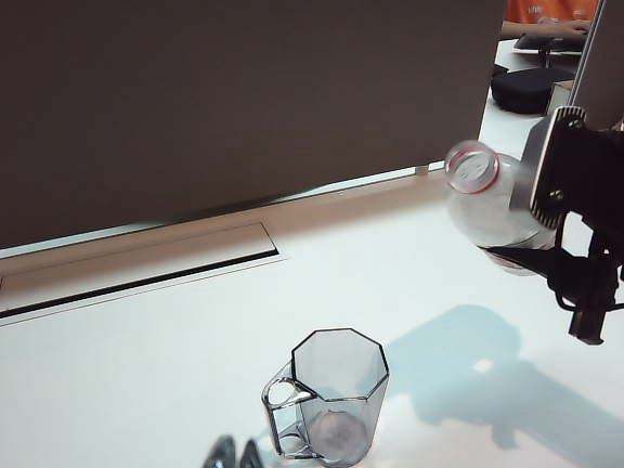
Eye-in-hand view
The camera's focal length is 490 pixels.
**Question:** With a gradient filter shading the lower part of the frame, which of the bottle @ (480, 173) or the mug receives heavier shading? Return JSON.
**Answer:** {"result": "the mug"}

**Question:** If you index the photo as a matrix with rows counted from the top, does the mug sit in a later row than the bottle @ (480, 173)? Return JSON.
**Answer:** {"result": "yes"}

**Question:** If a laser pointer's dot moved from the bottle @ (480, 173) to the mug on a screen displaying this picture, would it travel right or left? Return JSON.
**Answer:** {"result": "left"}

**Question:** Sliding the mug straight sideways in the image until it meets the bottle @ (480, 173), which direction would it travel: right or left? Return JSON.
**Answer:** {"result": "right"}

